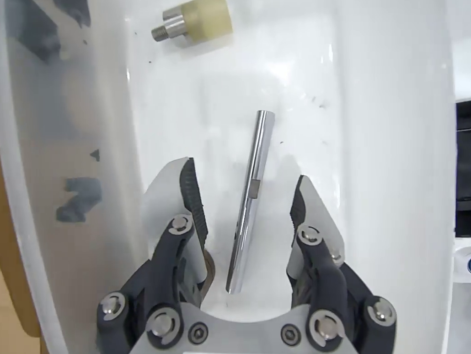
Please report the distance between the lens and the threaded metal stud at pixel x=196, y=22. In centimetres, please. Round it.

Approximately 15 centimetres.

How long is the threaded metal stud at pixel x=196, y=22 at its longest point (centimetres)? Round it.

Approximately 6 centimetres.

